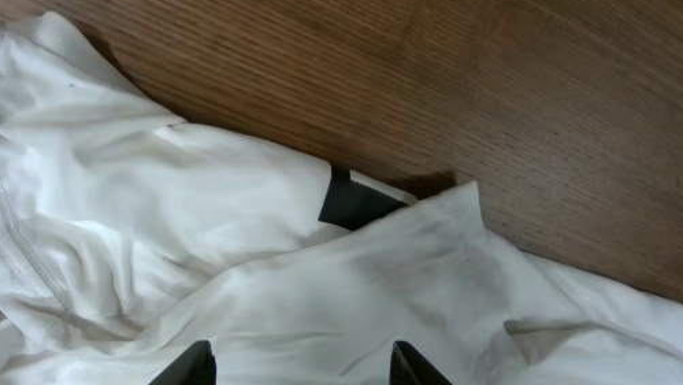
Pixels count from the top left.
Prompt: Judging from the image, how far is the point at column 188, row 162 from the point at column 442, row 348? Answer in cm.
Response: 16.3

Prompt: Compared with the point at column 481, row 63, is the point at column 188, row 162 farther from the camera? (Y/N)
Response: N

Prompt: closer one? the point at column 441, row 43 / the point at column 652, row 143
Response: point at column 441, row 43

